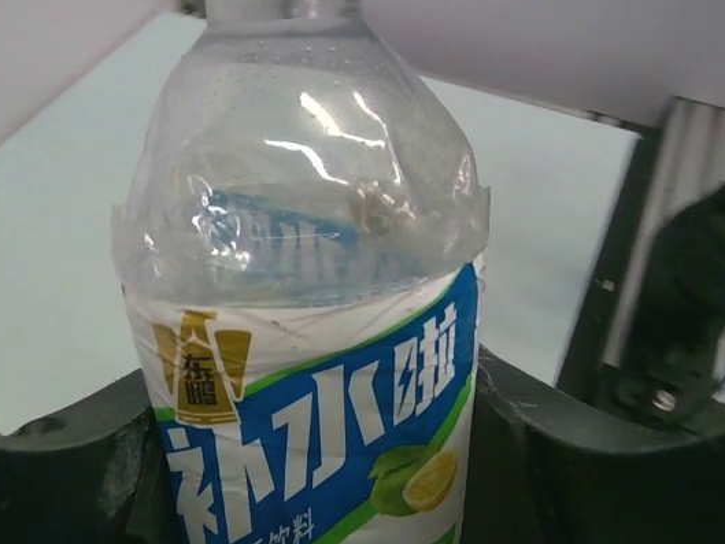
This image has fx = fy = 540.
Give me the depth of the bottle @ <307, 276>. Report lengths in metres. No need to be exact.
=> 0.08 m
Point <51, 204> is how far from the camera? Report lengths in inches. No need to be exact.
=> 24 in
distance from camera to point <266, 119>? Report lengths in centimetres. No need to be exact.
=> 9 cm
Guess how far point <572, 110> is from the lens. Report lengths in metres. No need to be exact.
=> 0.68 m
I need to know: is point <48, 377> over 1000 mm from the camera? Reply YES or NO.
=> NO
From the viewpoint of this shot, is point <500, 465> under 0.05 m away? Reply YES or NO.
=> NO
